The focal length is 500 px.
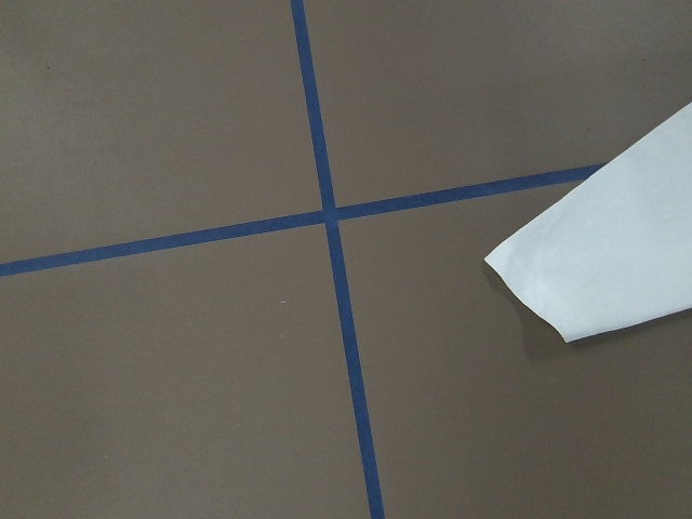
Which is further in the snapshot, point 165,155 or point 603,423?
point 165,155

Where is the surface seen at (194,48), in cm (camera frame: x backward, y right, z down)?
(-40.5, -12.3, -17.3)

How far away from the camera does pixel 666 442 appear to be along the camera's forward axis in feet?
1.171

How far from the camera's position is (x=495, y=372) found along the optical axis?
1.209 feet

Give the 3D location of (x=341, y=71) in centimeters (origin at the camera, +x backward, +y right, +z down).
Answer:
(-39.7, -0.4, -15.0)

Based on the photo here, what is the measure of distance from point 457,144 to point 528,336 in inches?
6.06

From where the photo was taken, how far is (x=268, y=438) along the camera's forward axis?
0.372m

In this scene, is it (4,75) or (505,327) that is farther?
(4,75)

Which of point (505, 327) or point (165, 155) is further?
point (165, 155)

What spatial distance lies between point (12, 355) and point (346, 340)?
26.0cm

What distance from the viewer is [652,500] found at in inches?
13.93

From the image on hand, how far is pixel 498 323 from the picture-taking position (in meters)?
0.372

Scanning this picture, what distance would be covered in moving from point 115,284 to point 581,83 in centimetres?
39.1

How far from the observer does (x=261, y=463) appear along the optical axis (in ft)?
1.217

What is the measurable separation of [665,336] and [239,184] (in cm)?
33.7

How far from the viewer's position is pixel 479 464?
0.363m

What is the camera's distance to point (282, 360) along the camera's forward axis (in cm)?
37.7

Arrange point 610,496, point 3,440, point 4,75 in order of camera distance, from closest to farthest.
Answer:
point 610,496 < point 3,440 < point 4,75

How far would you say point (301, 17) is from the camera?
403 millimetres

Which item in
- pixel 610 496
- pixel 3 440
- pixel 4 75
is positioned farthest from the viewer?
pixel 4 75

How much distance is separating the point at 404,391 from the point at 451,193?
0.153m

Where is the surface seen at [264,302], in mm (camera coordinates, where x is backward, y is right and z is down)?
(-382, -62, 30)

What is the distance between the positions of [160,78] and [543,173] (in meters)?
0.310
